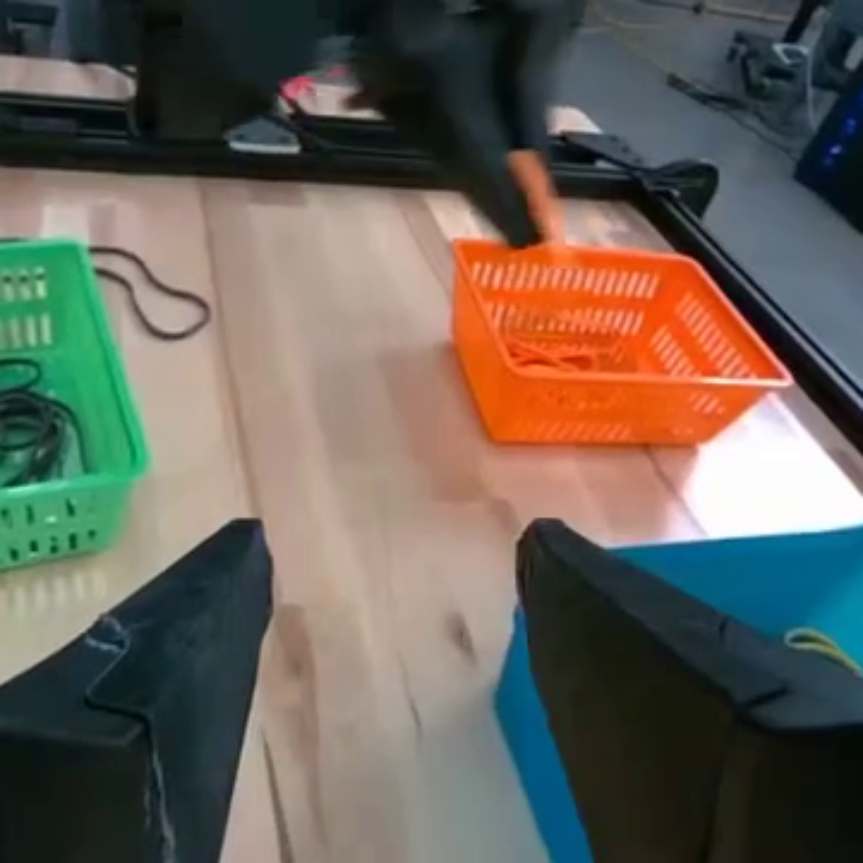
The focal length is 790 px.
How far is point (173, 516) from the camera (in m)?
0.329
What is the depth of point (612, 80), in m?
3.654
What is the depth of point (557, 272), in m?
0.443
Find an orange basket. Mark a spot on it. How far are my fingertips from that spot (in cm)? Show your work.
Where the fingertips would meet: pixel (407, 557), depth ~ 10.9 cm
Orange basket: pixel (619, 382), depth ~ 36.0 cm
Forward = object depth - fingertip depth = 36.0 - 10.9 = 25.1 cm
Right of the fingertips ~ 12.2 cm
Down from the fingertips ~ -3.8 cm
Straight-line distance = sqrt(forward**2 + right**2 + down**2) = sqrt(25.1**2 + 12.2**2 + (-3.8)**2) = 28.2 cm
